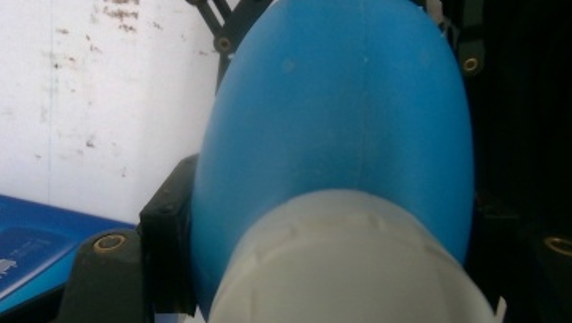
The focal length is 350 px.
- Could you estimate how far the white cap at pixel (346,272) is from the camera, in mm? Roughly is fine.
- Its depth is about 52 millimetres.
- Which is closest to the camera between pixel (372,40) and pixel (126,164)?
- Pixel (372,40) is closest.
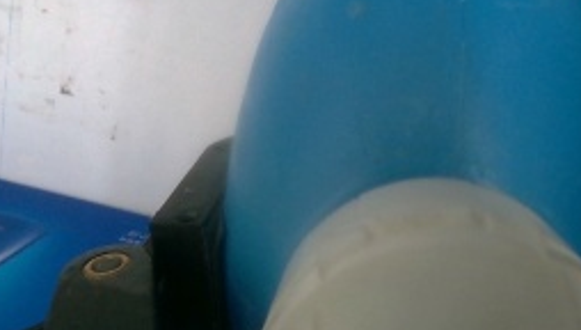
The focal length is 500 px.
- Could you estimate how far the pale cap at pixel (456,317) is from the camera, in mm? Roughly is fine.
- Its depth is about 51 millimetres.
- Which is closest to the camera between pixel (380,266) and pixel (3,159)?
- Pixel (380,266) is closest.
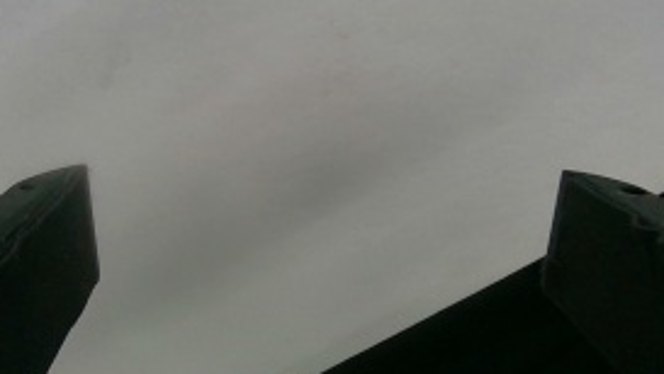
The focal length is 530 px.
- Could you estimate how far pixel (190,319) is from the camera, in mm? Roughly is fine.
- Its depth is about 171 millimetres.
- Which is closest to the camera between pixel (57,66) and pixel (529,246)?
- Pixel (57,66) is closest.
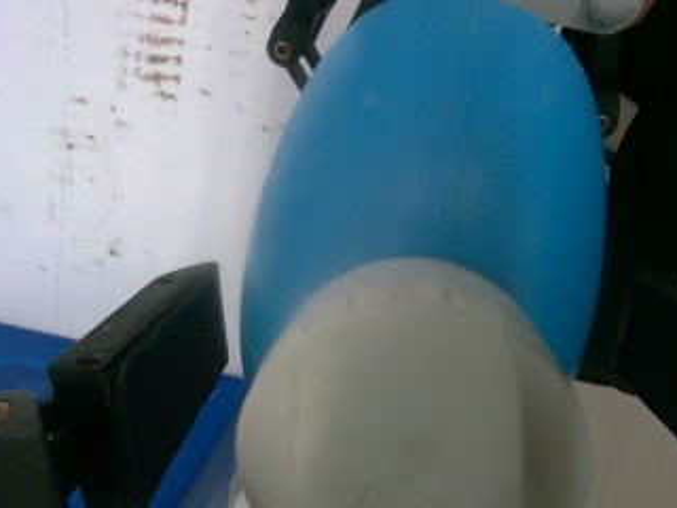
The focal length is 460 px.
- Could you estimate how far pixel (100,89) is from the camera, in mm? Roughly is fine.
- Its depth is about 312 millimetres.
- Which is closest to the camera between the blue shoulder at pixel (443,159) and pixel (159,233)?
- The blue shoulder at pixel (443,159) is closest.
